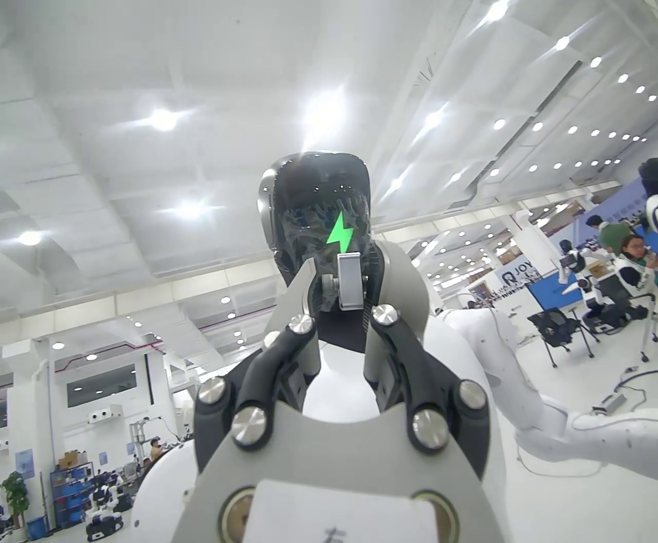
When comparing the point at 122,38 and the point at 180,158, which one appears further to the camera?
the point at 180,158

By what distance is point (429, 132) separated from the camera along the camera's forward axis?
433.4 cm

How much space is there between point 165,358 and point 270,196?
24.169ft

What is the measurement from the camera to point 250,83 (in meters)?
2.91

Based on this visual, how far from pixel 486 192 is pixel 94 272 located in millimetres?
8543

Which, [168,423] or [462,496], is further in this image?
[168,423]

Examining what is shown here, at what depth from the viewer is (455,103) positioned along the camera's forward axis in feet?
13.24

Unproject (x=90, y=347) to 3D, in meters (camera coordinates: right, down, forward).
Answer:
(-5.127, 1.793, 4.483)

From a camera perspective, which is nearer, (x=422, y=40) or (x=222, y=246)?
(x=422, y=40)

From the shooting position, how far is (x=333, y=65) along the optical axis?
308.9 cm

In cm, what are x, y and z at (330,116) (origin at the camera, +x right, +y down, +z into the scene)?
(-15.7, -210.2, 357.9)

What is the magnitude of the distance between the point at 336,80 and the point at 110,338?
20.223 feet

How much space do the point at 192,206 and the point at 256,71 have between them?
86.76 inches

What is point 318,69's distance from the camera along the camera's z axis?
305.9 cm

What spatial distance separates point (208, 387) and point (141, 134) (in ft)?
13.33

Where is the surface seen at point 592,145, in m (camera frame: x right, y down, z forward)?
(6.431, -2.930, 6.024)

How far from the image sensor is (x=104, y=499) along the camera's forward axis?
11.183 feet

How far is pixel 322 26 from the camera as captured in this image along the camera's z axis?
2.72m

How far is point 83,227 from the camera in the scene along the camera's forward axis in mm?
3296

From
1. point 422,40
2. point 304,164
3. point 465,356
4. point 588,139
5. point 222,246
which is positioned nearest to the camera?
point 304,164

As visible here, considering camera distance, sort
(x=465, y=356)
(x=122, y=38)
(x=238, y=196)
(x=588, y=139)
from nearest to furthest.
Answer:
(x=465, y=356) → (x=122, y=38) → (x=238, y=196) → (x=588, y=139)

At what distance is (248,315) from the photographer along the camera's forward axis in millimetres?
6200

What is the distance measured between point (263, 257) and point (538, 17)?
236.60 inches
